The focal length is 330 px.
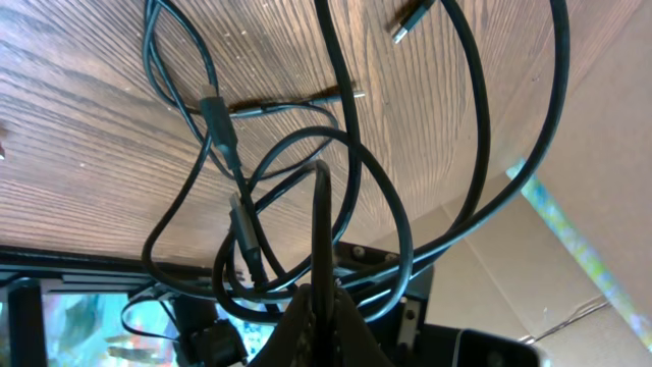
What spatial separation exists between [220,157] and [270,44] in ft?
0.426

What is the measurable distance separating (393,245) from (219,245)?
2.148 ft

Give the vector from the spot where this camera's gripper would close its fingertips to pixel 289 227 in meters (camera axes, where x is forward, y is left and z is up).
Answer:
(0.491, 0.065, -0.043)

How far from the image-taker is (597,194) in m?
0.726

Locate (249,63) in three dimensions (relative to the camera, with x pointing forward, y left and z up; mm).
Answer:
(239, 56, 87)

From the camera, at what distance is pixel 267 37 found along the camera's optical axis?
8.94 inches

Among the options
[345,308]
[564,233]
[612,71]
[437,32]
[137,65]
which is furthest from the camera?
[564,233]

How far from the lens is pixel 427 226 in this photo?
40.42 inches

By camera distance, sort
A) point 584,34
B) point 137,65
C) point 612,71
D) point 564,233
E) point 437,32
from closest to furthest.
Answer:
point 137,65, point 437,32, point 584,34, point 612,71, point 564,233

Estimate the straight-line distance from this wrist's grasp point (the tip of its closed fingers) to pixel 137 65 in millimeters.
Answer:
192

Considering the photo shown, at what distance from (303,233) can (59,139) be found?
0.471 metres

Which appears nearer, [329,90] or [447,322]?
[329,90]

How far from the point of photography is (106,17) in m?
0.173

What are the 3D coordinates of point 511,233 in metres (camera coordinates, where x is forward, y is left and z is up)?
(0.960, -0.539, -0.145)

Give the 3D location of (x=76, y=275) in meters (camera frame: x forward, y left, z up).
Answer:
(0.361, 0.275, -0.101)

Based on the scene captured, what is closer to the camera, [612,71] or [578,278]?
[612,71]

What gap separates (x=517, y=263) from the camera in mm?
935

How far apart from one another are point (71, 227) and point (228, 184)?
0.498 ft

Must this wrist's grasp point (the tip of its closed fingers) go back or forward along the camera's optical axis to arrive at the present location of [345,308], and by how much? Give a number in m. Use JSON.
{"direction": "back", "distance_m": 0.020}

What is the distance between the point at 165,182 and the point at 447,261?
2.830 feet

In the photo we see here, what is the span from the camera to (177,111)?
0.817 ft

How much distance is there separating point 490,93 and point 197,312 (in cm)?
53.9

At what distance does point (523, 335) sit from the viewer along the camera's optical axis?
88.0 centimetres

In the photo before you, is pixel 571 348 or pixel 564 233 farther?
pixel 564 233

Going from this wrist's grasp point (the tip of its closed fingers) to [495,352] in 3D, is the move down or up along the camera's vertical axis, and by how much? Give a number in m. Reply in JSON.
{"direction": "down", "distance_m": 0.060}

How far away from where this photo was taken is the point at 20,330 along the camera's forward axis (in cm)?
31.2

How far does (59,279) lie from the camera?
0.340 meters
